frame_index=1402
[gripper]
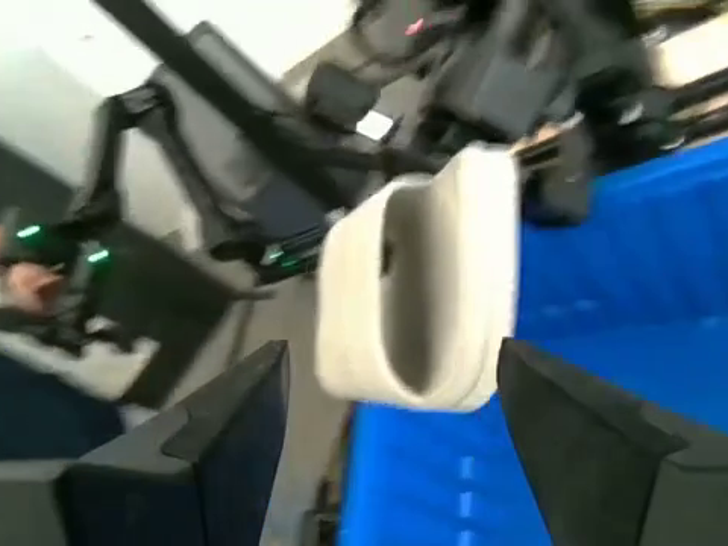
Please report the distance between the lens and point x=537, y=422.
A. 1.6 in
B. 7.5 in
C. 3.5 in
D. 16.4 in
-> C
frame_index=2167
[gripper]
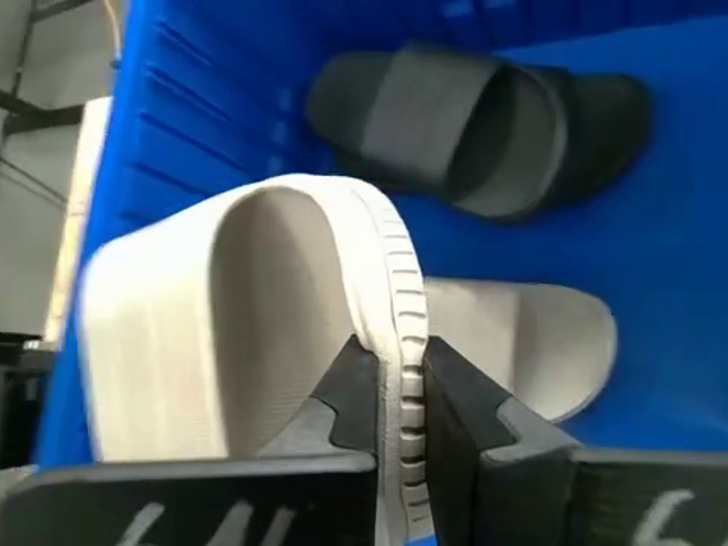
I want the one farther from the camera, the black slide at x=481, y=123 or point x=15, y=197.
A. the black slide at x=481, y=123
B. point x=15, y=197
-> B
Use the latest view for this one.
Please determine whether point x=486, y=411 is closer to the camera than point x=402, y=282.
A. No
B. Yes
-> B
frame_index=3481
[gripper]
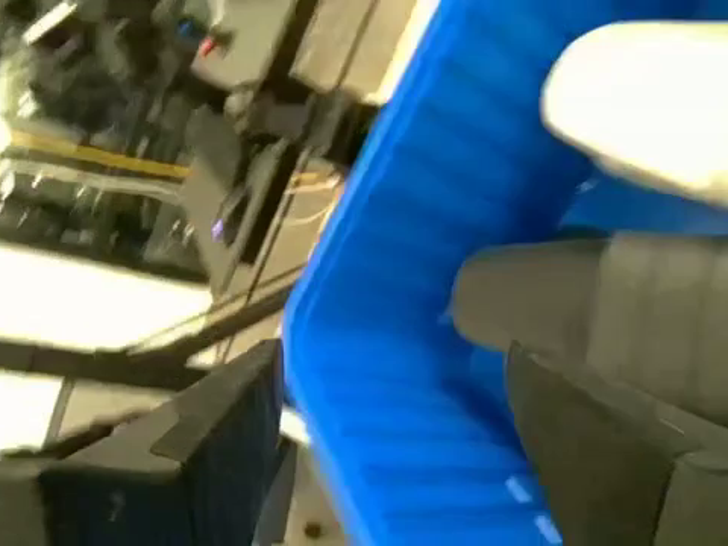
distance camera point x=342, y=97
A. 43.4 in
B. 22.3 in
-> B
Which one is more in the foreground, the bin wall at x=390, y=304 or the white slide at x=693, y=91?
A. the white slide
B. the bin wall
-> A
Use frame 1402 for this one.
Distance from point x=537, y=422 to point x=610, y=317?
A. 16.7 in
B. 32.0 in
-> A
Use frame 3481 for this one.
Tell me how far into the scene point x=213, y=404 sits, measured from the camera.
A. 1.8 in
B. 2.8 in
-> B
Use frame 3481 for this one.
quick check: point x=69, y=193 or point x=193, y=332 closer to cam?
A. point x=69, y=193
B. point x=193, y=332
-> B
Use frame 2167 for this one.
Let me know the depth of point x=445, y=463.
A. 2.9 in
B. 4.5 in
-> A
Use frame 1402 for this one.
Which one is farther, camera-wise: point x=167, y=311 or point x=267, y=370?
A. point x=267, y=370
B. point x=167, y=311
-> B
